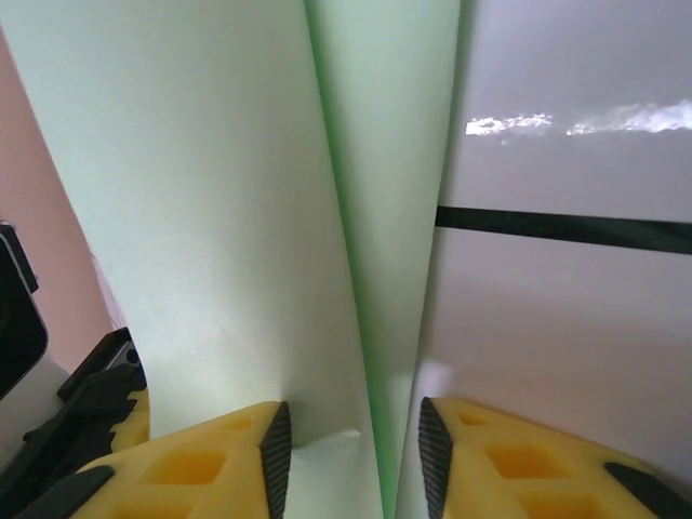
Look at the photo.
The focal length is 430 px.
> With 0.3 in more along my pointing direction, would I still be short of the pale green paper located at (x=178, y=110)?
yes
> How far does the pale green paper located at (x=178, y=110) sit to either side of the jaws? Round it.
left by 3 cm
